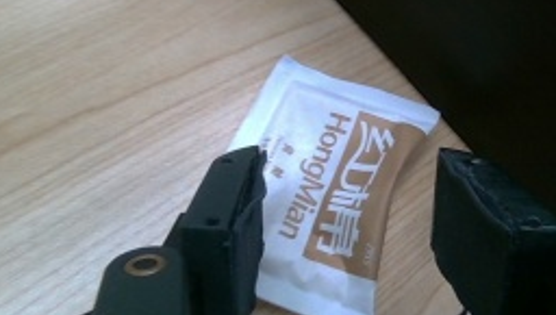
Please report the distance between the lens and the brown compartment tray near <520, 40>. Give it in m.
0.110 m.
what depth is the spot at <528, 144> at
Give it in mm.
125 mm.
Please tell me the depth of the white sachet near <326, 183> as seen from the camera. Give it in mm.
125 mm.
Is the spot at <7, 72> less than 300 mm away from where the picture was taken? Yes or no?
Yes.
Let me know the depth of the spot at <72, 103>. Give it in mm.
130 mm.
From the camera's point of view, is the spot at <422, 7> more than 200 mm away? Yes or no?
No.
